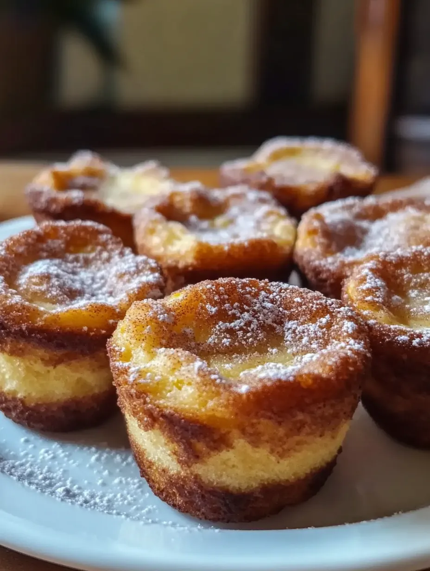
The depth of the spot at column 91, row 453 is 28.0 cm.
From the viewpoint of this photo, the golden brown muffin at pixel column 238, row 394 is 24.2 cm away.
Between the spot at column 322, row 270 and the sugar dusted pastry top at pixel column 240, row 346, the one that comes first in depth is the sugar dusted pastry top at pixel column 240, row 346.
